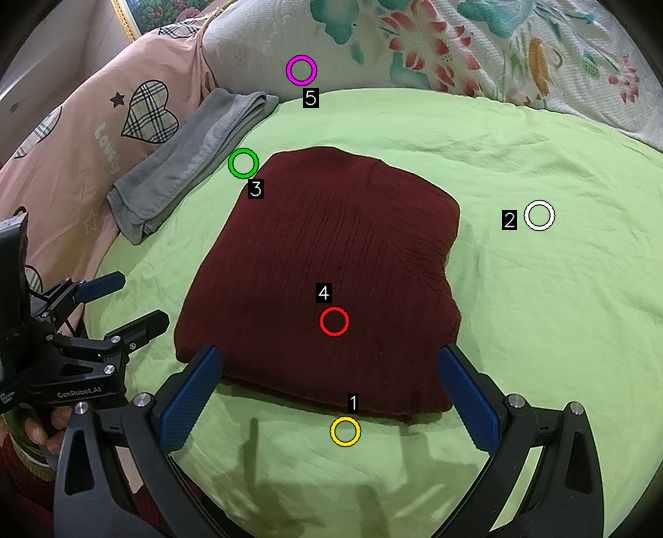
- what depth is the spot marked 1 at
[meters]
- 0.160 m
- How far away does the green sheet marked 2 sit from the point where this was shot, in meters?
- 0.205 m
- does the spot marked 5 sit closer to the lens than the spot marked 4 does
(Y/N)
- N
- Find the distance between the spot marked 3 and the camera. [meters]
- 0.458 m
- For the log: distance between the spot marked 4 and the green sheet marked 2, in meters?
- 0.251 m
